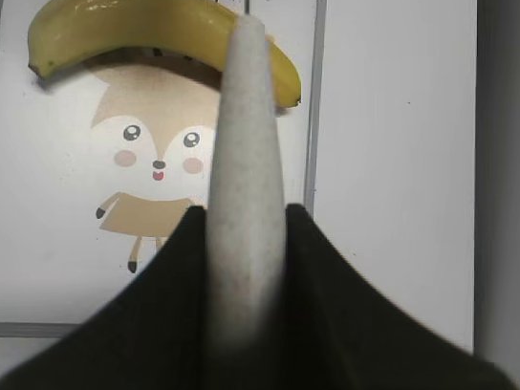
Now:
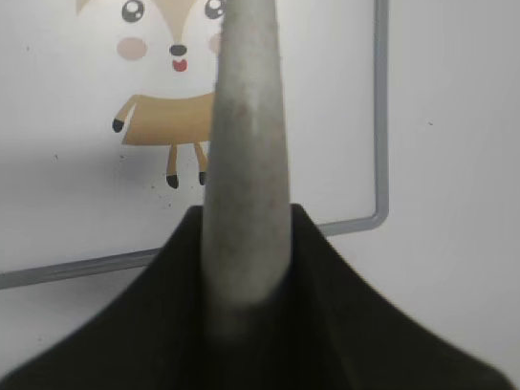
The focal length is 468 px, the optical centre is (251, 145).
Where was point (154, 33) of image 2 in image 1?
[143, 150]
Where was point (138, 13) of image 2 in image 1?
[135, 135]
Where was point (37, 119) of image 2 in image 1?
[40, 199]
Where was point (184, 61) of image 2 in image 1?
[161, 173]
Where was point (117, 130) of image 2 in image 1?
[98, 217]
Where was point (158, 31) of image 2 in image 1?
[147, 149]
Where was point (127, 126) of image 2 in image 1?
[107, 215]
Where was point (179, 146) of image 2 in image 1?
[143, 238]
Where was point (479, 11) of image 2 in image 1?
[383, 173]
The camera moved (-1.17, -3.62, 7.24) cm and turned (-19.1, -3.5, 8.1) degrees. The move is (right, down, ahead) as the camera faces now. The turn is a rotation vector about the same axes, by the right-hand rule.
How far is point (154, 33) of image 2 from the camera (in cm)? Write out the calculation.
Match in image 1: (143, 150)
Lens distortion: small
With the camera's turn undone = (143, 150) rotated by (19.1, 3.5, -8.1) degrees = (159, 4)
Shift in y = 4 - 33 = -29 px
Pixels from centre = 4 - 145 = -141 px
Depth = (focal length * move down - pixels from centre * move ahead) / shift = (468 * (-3.62) - (-141) * 7.24) / (-29) = (-1694.16 - (-1020.84)) / (-29) = -673.32 / (-29) = 23.2 cm
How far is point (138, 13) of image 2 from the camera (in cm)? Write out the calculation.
Match in image 1: (135, 135)
Lens distortion: small
With the camera's turn undone = (135, 135) rotated by (19.1, 3.5, -8.1) degrees = (147, -11)
Shift in y = -11 - 13 = -24 px
Pixels from centre = -11 - 145 = -156 px
Depth = (focal length * move down - pixels from centre * move ahead) / shift = (468 * (-3.62) - (-156) * 7.24) / (-24) = (-1694.16 - (-1129.44)) / (-24) = -564.72 / (-24) = 23.5 cm
